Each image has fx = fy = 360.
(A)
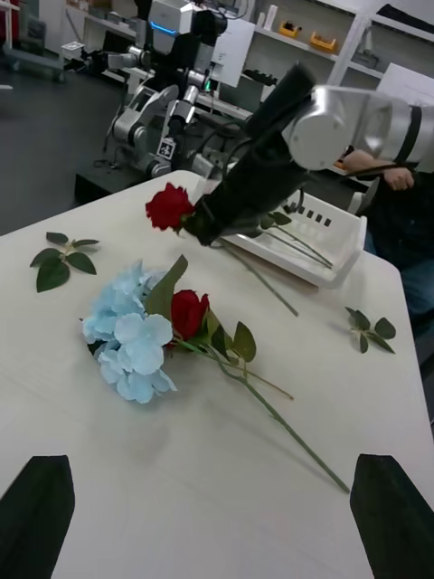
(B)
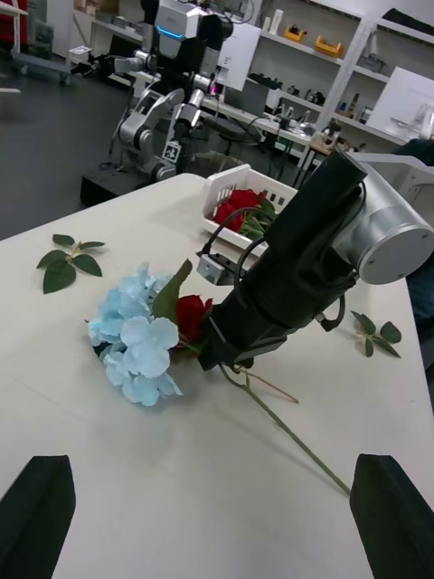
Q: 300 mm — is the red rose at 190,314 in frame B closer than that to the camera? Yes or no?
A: No
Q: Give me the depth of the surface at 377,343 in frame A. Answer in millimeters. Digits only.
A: 660
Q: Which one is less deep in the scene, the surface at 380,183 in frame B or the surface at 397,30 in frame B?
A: surface at 380,183 in frame B
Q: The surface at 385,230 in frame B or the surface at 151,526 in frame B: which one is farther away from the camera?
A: surface at 151,526 in frame B
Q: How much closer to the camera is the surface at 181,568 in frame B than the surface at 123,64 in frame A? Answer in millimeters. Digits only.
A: 1735
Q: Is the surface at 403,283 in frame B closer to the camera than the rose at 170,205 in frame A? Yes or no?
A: No
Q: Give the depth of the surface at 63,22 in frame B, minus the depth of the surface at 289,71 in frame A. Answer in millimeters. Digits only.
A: 5465
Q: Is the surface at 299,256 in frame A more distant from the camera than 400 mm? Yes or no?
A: Yes
